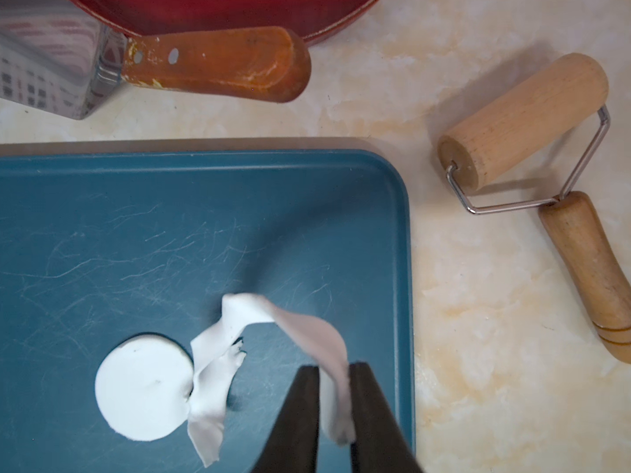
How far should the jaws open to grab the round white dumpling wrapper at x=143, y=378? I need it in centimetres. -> 6.2 centimetres
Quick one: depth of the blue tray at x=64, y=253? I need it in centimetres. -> 19.6 centimetres
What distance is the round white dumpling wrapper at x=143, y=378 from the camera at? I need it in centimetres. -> 19.3 centimetres
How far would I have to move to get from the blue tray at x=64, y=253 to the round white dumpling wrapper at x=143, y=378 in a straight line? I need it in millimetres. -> 94 millimetres
